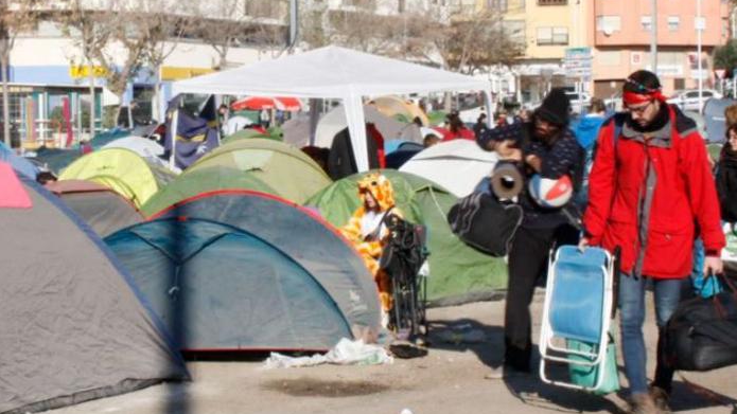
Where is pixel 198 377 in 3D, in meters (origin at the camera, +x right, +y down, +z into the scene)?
(-1.13, 1.14, 9.55)

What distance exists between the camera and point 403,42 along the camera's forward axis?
204 feet

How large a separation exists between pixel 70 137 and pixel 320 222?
29699mm

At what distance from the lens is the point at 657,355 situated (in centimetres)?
783

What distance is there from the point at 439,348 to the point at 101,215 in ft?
14.1

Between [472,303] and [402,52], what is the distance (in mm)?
49424

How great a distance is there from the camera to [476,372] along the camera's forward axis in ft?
31.5

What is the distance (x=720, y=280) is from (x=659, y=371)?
115 cm

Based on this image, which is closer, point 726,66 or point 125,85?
point 125,85

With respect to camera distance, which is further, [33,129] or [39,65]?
[39,65]

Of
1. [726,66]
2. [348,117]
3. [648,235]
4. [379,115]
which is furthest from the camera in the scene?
[726,66]

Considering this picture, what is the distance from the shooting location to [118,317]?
29.3ft

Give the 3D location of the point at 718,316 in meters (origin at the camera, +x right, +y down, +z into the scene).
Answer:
(1.79, 0.56, 7.41)

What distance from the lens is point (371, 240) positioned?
11.4 meters

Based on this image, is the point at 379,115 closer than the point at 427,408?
No

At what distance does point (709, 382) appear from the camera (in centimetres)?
894

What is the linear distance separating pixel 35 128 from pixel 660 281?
36.0 m

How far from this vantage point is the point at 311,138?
23365 millimetres

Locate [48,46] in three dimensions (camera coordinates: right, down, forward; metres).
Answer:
(-12.41, -6.25, 55.44)

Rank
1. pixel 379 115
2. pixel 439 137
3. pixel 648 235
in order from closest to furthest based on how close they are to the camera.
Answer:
1. pixel 648 235
2. pixel 439 137
3. pixel 379 115

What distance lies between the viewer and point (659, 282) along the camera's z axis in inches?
298

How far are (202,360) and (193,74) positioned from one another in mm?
47311

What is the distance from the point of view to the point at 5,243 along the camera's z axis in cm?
848
